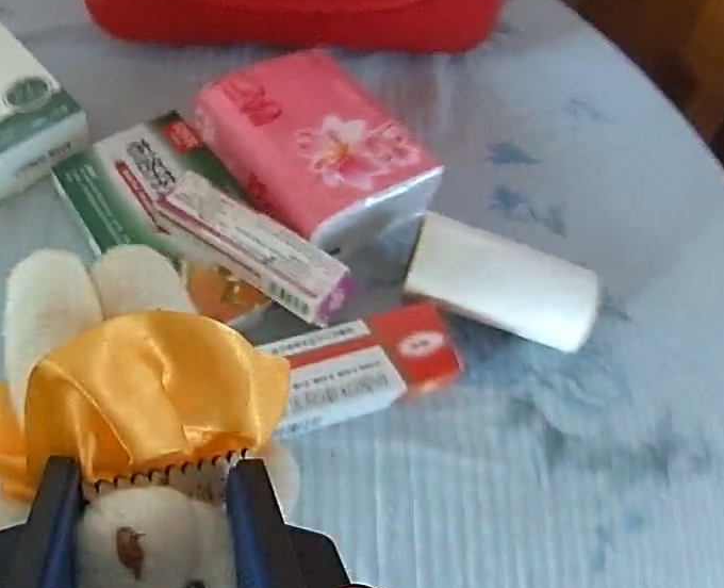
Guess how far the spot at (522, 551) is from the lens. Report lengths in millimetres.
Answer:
299
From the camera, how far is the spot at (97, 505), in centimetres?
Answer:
9.7
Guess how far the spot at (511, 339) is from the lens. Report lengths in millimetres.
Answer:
357
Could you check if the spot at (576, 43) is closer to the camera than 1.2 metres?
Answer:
Yes.
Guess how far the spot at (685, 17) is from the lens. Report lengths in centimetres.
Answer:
61.1
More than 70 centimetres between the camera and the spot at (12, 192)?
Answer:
No.
